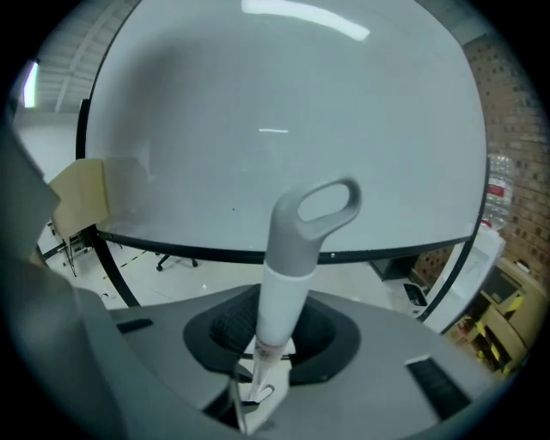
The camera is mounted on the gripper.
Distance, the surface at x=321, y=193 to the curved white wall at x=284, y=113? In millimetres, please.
Estimated: 93 mm.

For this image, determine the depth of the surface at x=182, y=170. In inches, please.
Roughly 5.0 in.

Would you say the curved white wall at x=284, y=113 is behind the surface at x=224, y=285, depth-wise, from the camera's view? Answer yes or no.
no

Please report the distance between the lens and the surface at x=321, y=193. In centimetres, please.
It's 13.4 cm away.

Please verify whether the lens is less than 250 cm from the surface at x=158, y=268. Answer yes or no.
yes

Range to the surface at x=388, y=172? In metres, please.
Roughly 0.126 m from the viewpoint.

